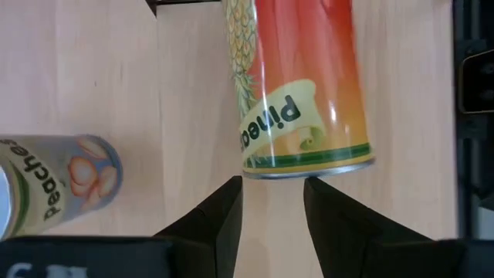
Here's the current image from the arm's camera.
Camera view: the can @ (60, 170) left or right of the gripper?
left
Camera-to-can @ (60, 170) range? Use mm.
about 154 mm
